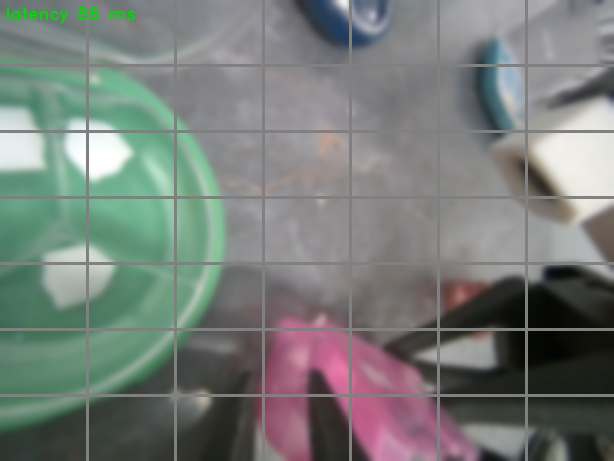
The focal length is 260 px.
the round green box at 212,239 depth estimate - 7.1 centimetres.
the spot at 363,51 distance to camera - 15.3 centimetres.
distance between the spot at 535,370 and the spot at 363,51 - 16.1 centimetres.
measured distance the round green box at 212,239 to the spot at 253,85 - 6.4 centimetres.
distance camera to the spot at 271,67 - 10.7 centimetres.
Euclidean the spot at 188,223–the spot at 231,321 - 4.0 centimetres.
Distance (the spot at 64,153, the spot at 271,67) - 8.1 centimetres.
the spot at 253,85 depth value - 10.1 centimetres.
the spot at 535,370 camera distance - 10.2 centimetres.
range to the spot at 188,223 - 7.0 centimetres.
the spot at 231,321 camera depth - 9.2 centimetres.
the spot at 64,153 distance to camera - 5.6 centimetres.
